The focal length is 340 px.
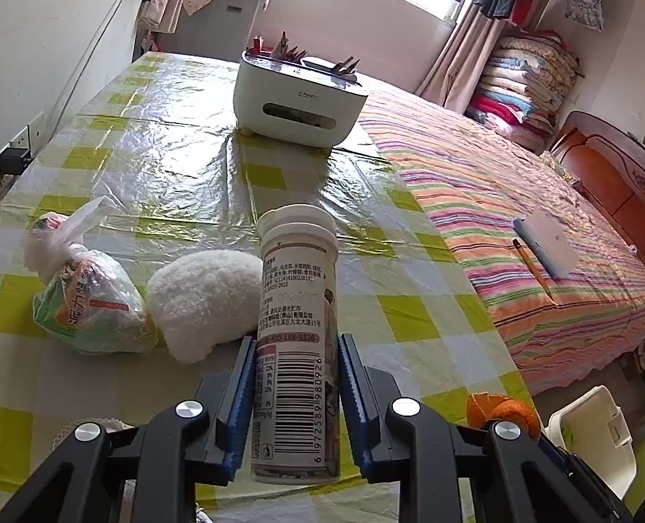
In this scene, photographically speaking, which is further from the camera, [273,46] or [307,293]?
[273,46]

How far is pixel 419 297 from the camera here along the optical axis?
1.163ft

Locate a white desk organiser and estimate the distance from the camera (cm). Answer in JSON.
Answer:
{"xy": [298, 103], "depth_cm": 45.3}

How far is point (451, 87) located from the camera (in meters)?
2.467

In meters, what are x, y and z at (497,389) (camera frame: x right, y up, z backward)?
(0.178, -0.128, -0.293)

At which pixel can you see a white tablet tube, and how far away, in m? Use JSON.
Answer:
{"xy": [298, 326], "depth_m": 0.109}

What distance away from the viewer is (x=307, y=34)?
2163mm

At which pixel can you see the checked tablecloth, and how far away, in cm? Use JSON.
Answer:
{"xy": [164, 170], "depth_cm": 35.8}

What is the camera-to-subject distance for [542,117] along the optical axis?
2113mm

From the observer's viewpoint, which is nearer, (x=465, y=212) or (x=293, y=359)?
(x=293, y=359)

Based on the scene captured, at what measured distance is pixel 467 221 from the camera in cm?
54.8

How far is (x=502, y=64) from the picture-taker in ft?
7.178

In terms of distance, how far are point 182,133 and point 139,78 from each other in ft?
0.931

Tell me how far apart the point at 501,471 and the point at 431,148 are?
85.8 centimetres

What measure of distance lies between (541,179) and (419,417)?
65.55 inches

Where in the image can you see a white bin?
(590, 430)

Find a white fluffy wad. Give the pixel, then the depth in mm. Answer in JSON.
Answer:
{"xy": [202, 303], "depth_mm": 196}

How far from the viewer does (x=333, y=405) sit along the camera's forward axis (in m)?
0.100

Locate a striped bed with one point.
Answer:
[519, 216]

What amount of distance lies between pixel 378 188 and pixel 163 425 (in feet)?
1.610

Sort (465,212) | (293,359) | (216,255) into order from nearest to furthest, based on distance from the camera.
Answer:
(293,359)
(216,255)
(465,212)

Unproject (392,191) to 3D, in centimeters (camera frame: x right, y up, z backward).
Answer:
(11.2, 11.0, -52.8)

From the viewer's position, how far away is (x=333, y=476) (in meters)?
0.087
